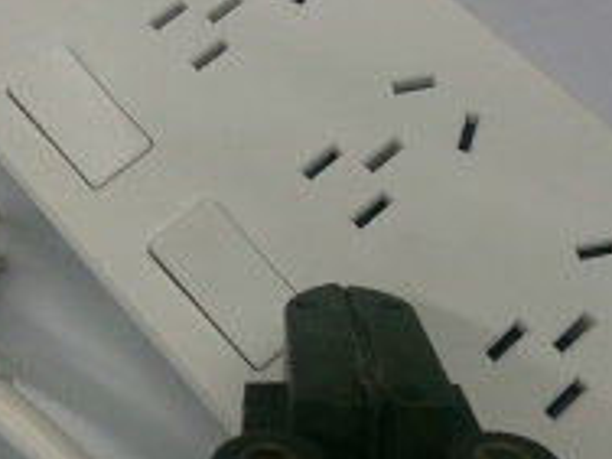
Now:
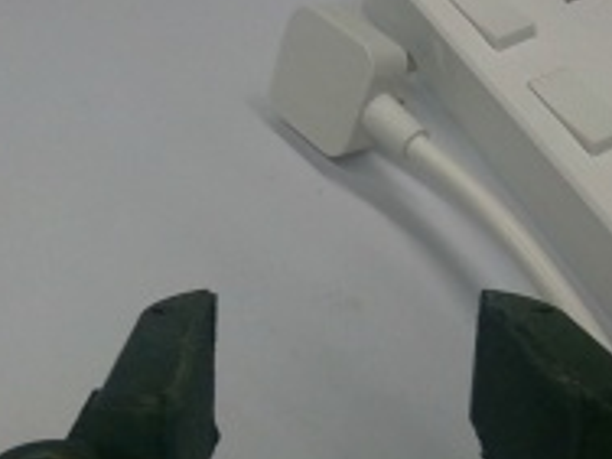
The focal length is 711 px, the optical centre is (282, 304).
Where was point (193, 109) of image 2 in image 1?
out of view
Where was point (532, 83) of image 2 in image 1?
[151, 244]
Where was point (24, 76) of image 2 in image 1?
out of view
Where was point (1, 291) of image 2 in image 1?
out of view
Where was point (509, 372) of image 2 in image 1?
on the gripper
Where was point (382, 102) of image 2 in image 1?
out of view
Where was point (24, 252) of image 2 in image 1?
out of view
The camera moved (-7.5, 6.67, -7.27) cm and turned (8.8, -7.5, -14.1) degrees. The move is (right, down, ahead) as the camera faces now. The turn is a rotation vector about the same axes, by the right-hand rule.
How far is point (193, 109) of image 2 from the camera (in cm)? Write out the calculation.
In image 1: out of view, so can't triangulate
Depth by eye ≈ 23.4 cm
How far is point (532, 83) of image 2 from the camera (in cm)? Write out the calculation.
In image 1: (151, 244)
Lens distortion: small
With the camera's turn undone = (151, 244) rotated by (-8.8, 7.5, 14.1) degrees = (250, 334)
Parallax in x = 250 - 532 = -282 px
Pixels from centre = 250 - 282 = -32 px
Depth = (focal length × move right - pixels from centre × move ahead) / parallax = (711 × (-7.5) - (-32) × (-7.27)) / (-282) = (-5332.5 - 232.64) / (-282) = -5565.14 / (-282) = 19.7 cm
